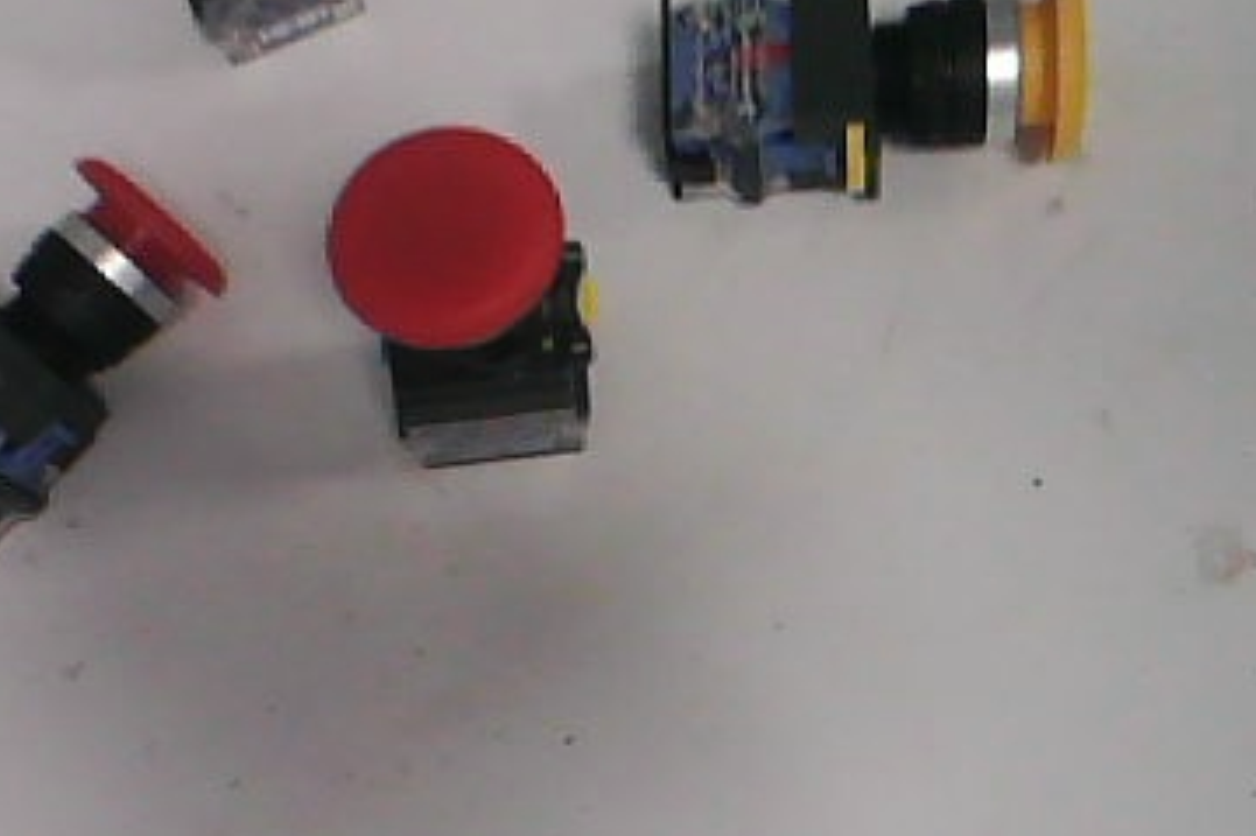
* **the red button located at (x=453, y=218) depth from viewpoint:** 0.274 m
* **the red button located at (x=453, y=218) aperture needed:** 0.037 m
